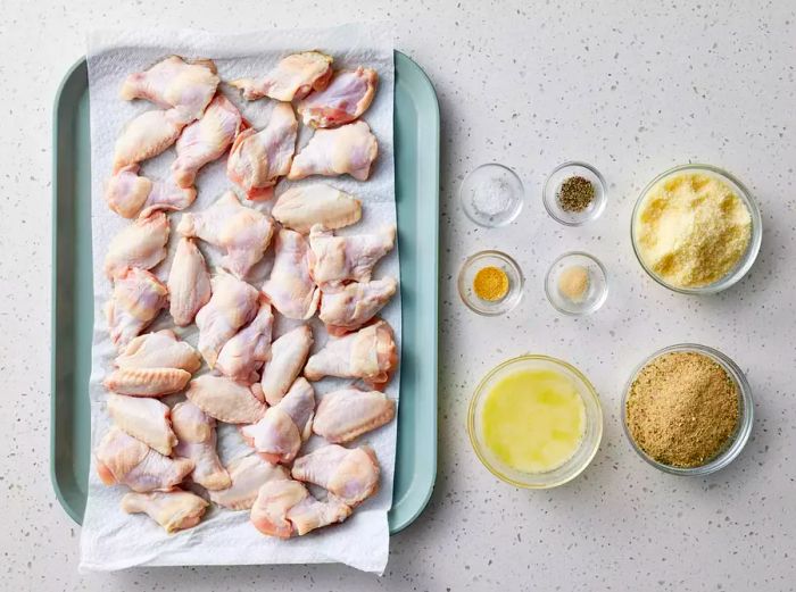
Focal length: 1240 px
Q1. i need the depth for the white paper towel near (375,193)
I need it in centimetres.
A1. 112.0cm

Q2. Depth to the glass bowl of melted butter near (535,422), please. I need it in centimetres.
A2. 111.9cm

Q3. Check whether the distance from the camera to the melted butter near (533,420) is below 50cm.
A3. no

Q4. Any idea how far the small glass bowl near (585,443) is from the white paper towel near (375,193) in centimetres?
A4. 29.3cm

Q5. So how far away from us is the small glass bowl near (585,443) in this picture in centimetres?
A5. 111.4cm

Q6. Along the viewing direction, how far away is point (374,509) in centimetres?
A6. 111.6cm

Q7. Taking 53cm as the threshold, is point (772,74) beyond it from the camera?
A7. yes

